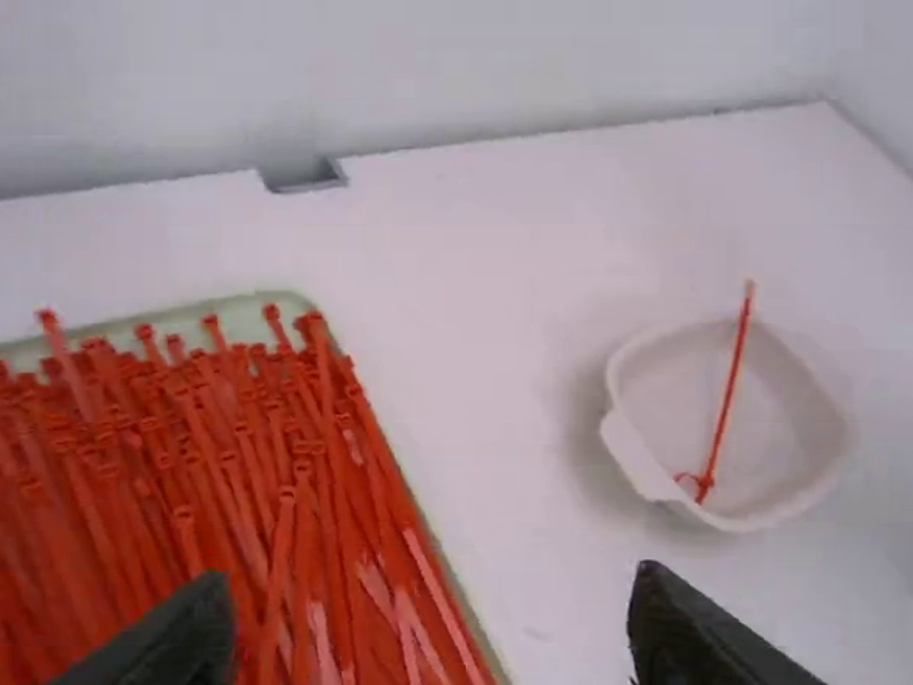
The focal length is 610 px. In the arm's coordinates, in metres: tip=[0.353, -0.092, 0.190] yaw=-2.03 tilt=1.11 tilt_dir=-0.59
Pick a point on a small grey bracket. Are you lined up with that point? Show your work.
Small grey bracket: pixel (302, 177)
Going straight down, the gripper lands: below the image
Gap right in the image ≈ -0.051 m
Gap up in the image ≈ 0.383 m
Image right, in the arm's axes = (cos(yaw), sin(yaw)) = (cos(-2.03), sin(-2.03)) = (-0.443, -0.896)
Image up, in the arm's axes = (-sin(yaw), cos(yaw)) = (0.896, -0.443)
Move = gap right × image right + gap up × image up = -0.051 × (-0.443, -0.896) + 0.383 × (0.896, -0.443) = (0.366, -0.124) m
Target = tip + move = (0.353, -0.092) + (0.366, -0.124) = (0.719, -0.216) m
Distance to move = √(0.366² + (-0.124)²) = 0.386 m
Lined up (within 0.02 m)? 0.386 ≥ 0.02, so no
